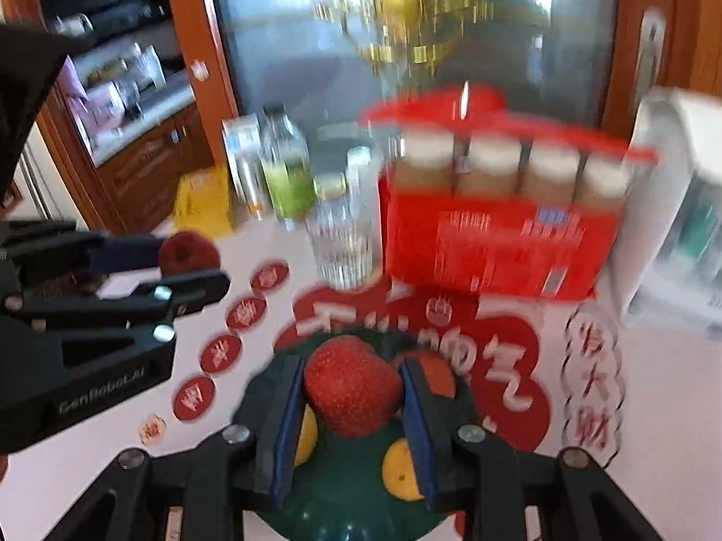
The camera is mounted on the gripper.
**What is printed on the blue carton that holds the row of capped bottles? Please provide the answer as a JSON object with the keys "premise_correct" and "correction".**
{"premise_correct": false, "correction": "The carton holding the row of capped bottles is red, not blue."}

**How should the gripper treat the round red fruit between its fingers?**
Hold it gently, without squeezing hard.

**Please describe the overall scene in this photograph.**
A robotic gripper is positioned over a dark green plate of fruit on a light tablecloth decorated with red patterns and Chinese characters, while part of another black robotic arm is visible on the left. Bottles, a yellow package and a red carton stand farther back on the table. Behind them are a glass panel framed in wood and a view of a counter with wooden cabinets.

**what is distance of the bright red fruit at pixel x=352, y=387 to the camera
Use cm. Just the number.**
9.8

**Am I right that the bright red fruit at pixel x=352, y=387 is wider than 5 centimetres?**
No.

